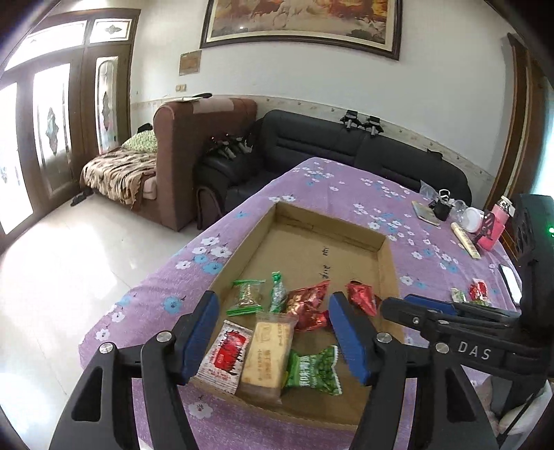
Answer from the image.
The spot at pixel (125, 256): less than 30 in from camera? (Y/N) N
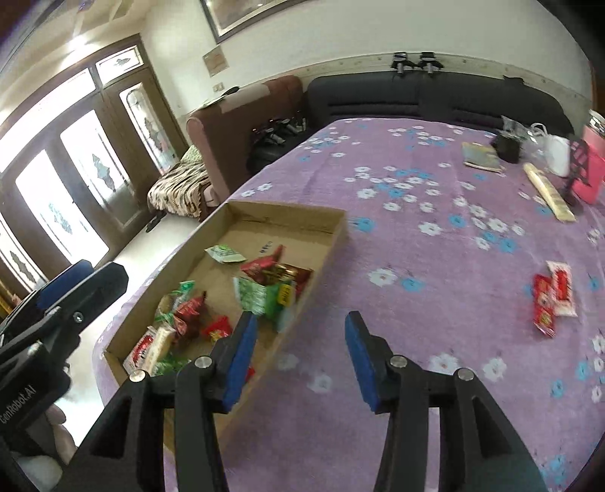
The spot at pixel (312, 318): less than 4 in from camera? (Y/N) N
